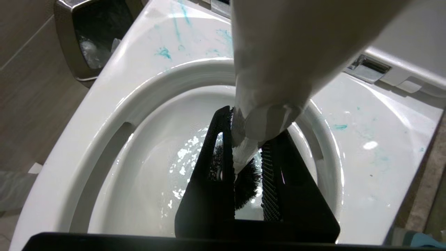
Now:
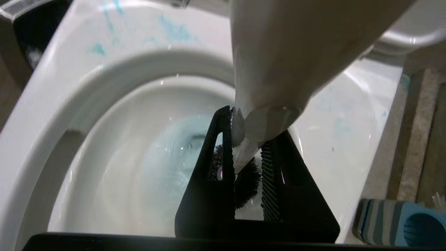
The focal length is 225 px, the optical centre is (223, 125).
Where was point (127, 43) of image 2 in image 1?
[191, 51]
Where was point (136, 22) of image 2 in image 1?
[201, 33]
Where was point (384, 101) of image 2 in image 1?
[423, 138]
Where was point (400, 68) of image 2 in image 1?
[441, 110]
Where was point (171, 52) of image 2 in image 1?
[230, 65]
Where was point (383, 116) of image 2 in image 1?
[420, 152]
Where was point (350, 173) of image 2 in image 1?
[384, 199]
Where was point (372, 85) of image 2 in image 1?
[413, 122]
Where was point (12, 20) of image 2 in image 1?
[71, 8]
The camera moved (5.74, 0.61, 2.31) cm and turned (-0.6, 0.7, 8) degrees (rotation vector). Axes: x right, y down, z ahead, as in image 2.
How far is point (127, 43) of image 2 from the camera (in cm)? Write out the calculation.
Same point in image 1: (191, 51)
Lens distortion: small
Corrected for the turn = (191, 51) rotated by (0.6, -0.7, -8) degrees = (178, 54)
Disparity in x = 178 − 127 = 51 px
Pixels from centre = 178 − 223 = -45 px
Depth = (focal length × move right − pixels from centre × move ahead) / disparity = (225 × 5.74 − (-45) × 2.31) / 51 = (1291.5 − (-103.95)) / 51 = 1395.45 / 51 = 27.4 cm
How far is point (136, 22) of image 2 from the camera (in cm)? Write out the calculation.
Same point in image 1: (201, 33)
Lens distortion: small
Corrected for the turn = (201, 33) rotated by (0.6, -0.7, -8) degrees = (185, 34)
Disparity in x = 185 − 136 = 49 px
Pixels from centre = 185 − 223 = -38 px
Depth = (focal length × move right − pixels from centre × move ahead) / disparity = (225 × 5.74 − (-38) × 2.31) / 49 = (1291.5 − (-87.78)) / 49 = 1379.28 / 49 = 28.1 cm
